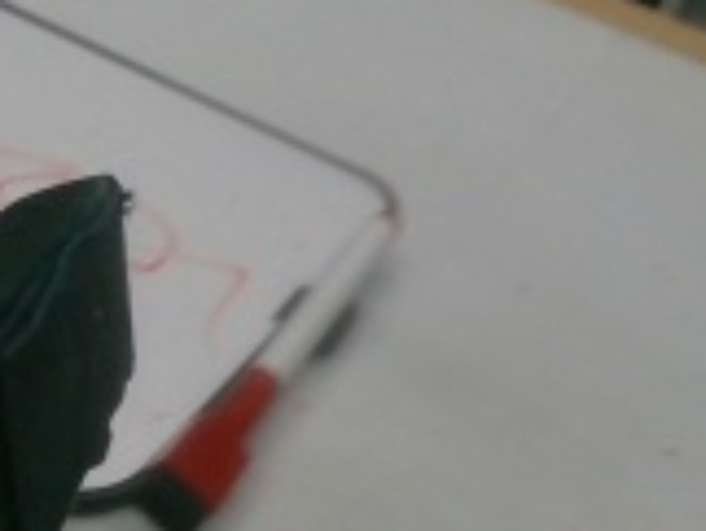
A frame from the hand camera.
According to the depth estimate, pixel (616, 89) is 41.6 centimetres from the camera.
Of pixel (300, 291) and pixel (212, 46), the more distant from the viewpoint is pixel (212, 46).
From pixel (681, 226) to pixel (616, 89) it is 9.6 centimetres.
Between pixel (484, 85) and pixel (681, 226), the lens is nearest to pixel (681, 226).
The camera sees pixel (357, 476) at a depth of 23.1 centimetres.
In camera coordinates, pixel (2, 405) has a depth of 7.0 centimetres.
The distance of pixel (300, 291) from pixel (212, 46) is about 14.8 centimetres.
